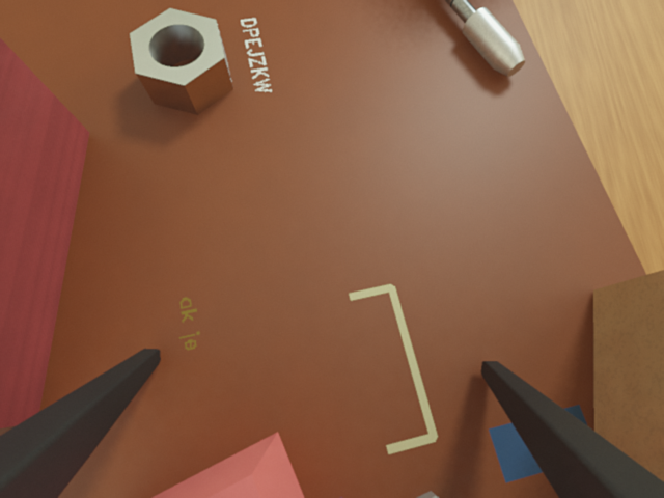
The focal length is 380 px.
Compute the norm of the vector from the nut at <174, 48> to the plug at <489, 37>.
13 cm
What's the distance from my viewpoint to the plug at <489, 37>?
16 cm
Tell me the distance between the camera and point <135, 58>.
14 cm
Compute the depth difference, point <312, 22> minus point <142, 145>.
2 cm
Which one is more distant from the lens: point <257, 240> or point <394, 76>?
point <394, 76>
how far apart point <312, 22> and point <627, 53>
14 cm
How far is the nut at <174, 48> from where the picture was taken?
15 cm
